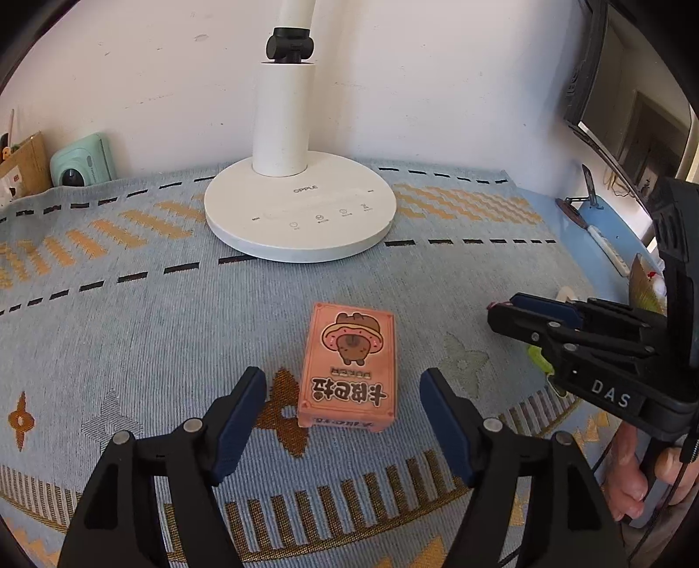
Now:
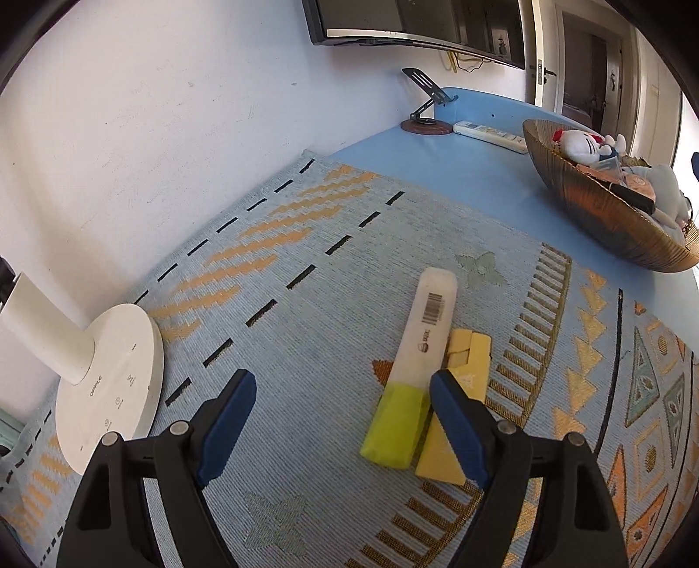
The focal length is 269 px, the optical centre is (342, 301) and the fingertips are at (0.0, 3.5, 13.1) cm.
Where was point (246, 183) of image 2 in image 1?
[458, 160]
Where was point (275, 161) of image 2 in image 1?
[482, 163]
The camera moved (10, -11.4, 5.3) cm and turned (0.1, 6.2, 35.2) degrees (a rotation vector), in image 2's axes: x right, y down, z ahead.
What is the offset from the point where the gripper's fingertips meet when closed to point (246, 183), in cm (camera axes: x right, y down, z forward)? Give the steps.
Same point in image 1: (458, 160)
Lens distortion: too large to triangulate
Depth by eye: about 27.2 cm
Right of the camera: about -10.9 cm
Down from the camera: about -13.4 cm
Offset = (right, down, depth) - fingertips = (-10.9, -13.4, 27.2) - (0.0, 3.5, 13.1) = (-10.9, -16.9, 14.1) cm
Is that point where the fingertips would close? no
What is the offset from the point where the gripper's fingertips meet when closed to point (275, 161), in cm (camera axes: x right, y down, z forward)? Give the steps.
Same point in image 1: (482, 163)
Lens distortion: too large to triangulate
Depth by eye: about 28.3 cm
Right of the camera: about -8.0 cm
Down from the camera: about -16.7 cm
Offset = (right, down, depth) - fingertips = (-8.0, -16.7, 28.3) - (0.0, 3.5, 13.1) = (-8.0, -20.2, 15.2) cm
Is that point where the fingertips would close? no
